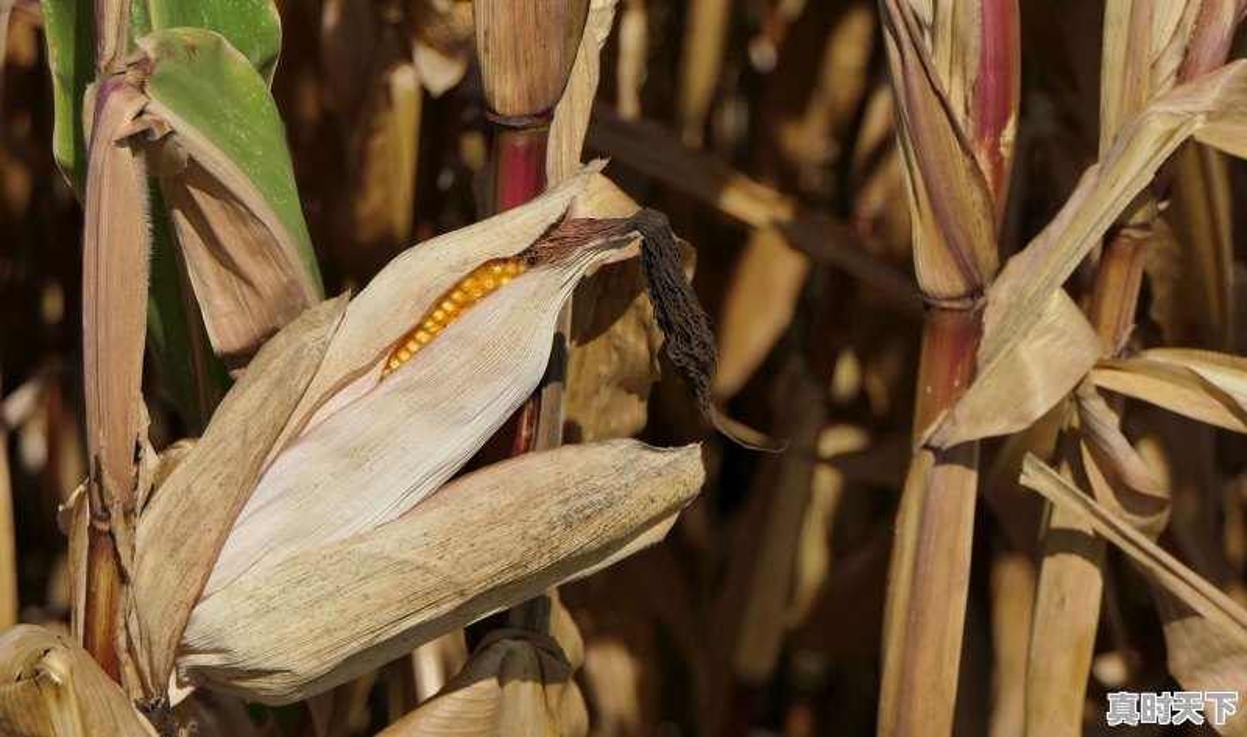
Prompt: Which is farther from the spot the photo was taken from, the pale husk at [435, 566] or the curled dry leaf at [1118, 468]?
Response: The curled dry leaf

Prompt: Please tell me the depth of the dried corn silk tassel as seen from the camera. Use cm.
Response: 73.6 centimeters

Prompt: What is the real-world size of the pale husk at [435, 566] at its longest in cm?
Response: 18.7 centimeters

